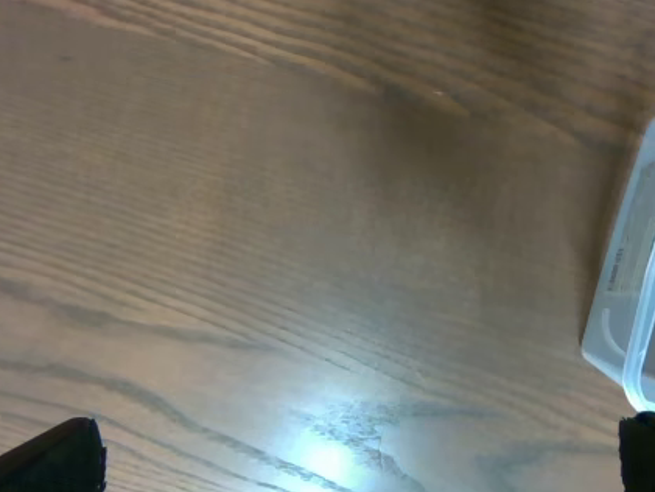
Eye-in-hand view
> Camera-to-point (x=238, y=150) range? Report lengths in inches. A rough figure will do. Reply in plain English.
The distance between the camera and point (x=238, y=150) comes out to 14 inches.
> Camera-to-point (x=271, y=472) range? Report lengths in inches. A rough figure will do. Reply in plain English.
The distance between the camera and point (x=271, y=472) comes out to 13 inches.
> Camera-to-point (x=171, y=87) range? Report lengths in inches. A rough figure will do. Reply in plain English.
The distance between the camera and point (x=171, y=87) comes out to 14 inches.
> Camera-to-point (x=420, y=475) range? Report lengths in inches. A rough figure will do. Reply in plain English.
The distance between the camera and point (x=420, y=475) comes out to 12 inches.
> Camera-to-point (x=321, y=478) range? Report lengths in inches. A rough figure will do. Reply in plain English.
The distance between the camera and point (x=321, y=478) comes out to 13 inches.
> Camera-to-point (x=131, y=337) range? Report lengths in inches. A rough figure will do. Reply in plain English.
The distance between the camera and point (x=131, y=337) comes out to 14 inches.
> Measure the straight-line distance from point (x=227, y=290) to point (x=321, y=478). Report lengths in inches. A rough figure will do. Reply in plain English.
Going straight from point (x=227, y=290) to point (x=321, y=478) covers 5 inches.
